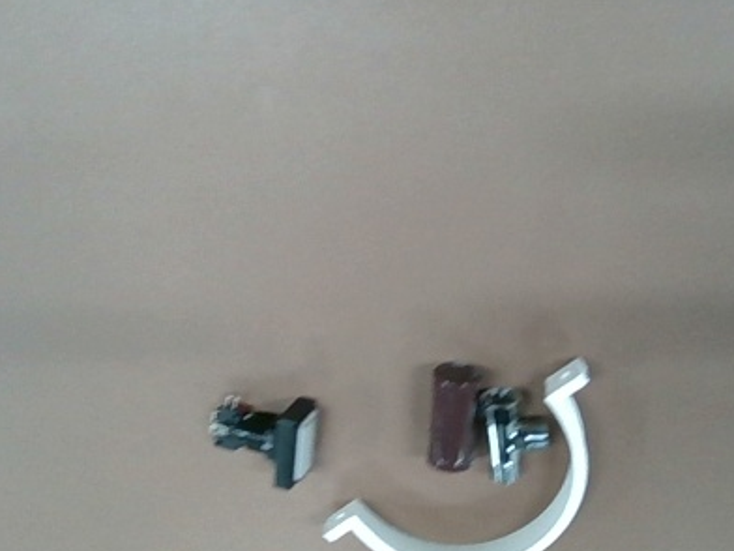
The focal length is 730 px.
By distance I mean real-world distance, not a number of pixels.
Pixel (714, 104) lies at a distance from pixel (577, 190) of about 8.0 cm.
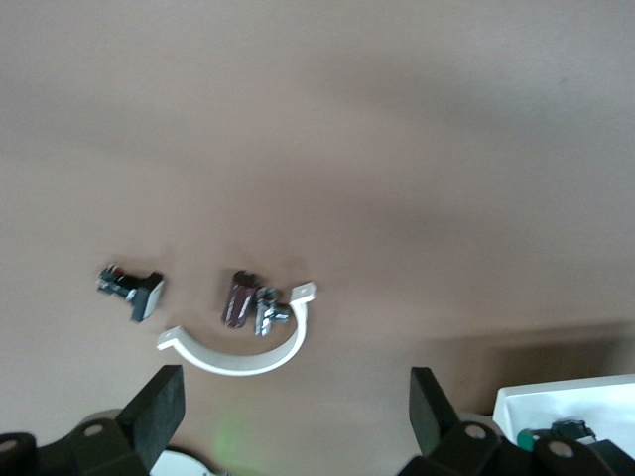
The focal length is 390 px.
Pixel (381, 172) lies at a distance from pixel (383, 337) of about 21.8 cm.
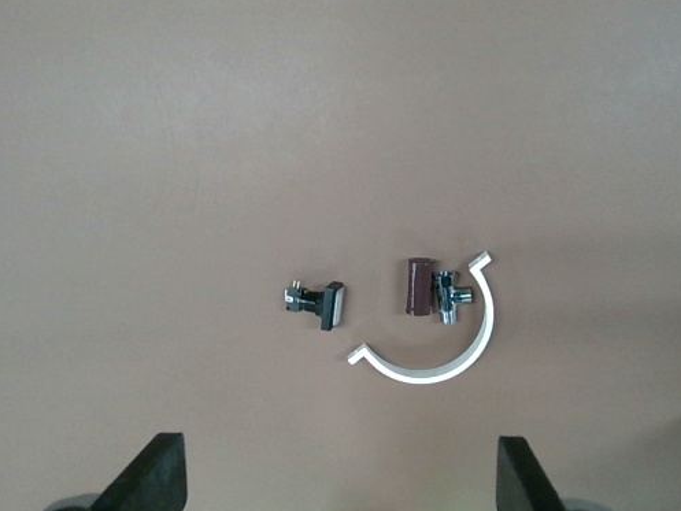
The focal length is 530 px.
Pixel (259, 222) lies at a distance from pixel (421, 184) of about 18.7 cm.
